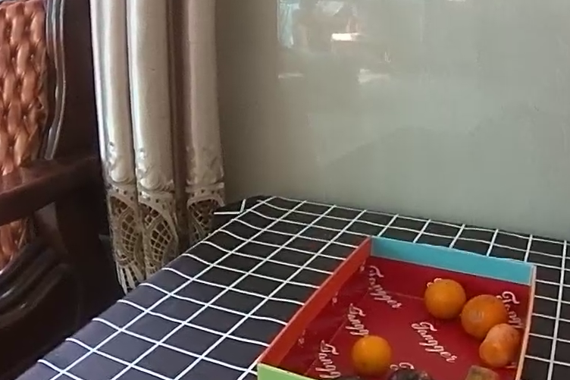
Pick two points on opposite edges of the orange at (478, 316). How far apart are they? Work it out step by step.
Real size ≈ 4.0 cm
Edges: (463, 328), (501, 301)
Apparent size = √((501 − 463)² + (328 − 301)²) = 47 px
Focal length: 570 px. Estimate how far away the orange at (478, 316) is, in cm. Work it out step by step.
Depth = focal length × real size / apparent size = 570 × 4.0 / 47 = 48.5 cm
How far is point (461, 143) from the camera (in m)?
0.724
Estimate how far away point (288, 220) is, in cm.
74.5
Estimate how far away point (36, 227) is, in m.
0.823
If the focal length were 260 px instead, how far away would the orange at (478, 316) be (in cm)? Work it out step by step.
Depth = focal length × real size / apparent size = 260 × 4.0 / 47 = 22.1 cm
